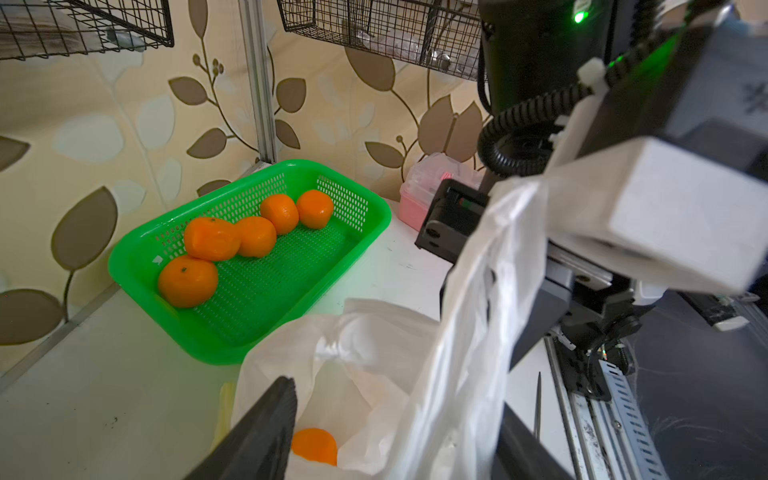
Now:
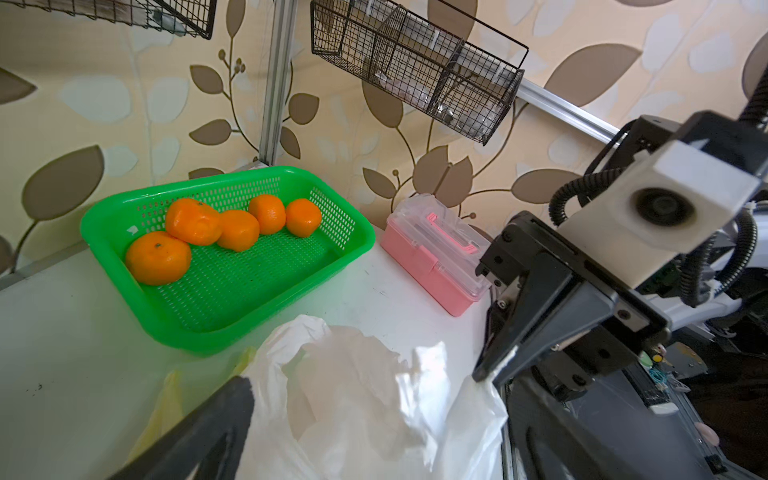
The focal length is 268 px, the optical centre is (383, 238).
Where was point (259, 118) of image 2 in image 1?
[250, 117]
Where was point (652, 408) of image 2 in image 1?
[717, 326]
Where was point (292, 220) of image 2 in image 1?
[305, 214]
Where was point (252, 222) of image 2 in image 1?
[267, 225]
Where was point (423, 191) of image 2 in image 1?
[432, 151]
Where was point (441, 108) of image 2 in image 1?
[435, 55]
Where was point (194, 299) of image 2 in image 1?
[230, 312]
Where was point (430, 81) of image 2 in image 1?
[417, 26]
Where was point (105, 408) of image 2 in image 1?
[175, 428]
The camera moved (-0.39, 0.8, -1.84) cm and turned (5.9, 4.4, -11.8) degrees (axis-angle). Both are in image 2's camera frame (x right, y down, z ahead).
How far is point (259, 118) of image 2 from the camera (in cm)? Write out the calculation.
Match in image 1: (250, 117)
Lens distortion: small
With the camera's turn undone = (250, 117) rotated by (-5.9, -4.4, 11.8) degrees = (255, 119)
Parallax in x = 255 - 259 = -4 px, too small to triangulate
Depth by eye ≈ 69.0 cm
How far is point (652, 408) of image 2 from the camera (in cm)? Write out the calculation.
Match in image 1: (717, 326)
Lens distortion: small, but non-square pixels can throw off triangulation
Depth by eye ≈ 61.0 cm
